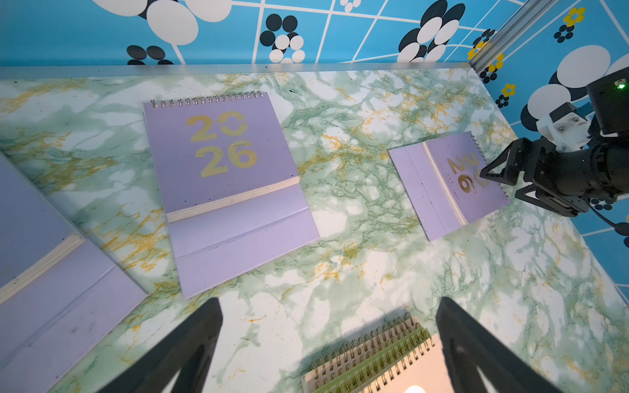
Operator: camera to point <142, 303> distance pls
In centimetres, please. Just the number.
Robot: 20.6
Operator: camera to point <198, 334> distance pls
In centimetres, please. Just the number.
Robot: 8.1
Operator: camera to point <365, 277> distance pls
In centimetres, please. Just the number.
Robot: 28.5
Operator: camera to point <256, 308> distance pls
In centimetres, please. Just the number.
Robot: 23.5
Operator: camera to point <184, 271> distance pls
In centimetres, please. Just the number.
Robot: 22.3
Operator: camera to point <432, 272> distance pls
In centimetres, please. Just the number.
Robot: 32.0
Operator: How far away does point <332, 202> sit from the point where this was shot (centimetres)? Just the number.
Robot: 30.8
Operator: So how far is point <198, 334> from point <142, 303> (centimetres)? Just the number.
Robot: 18.5
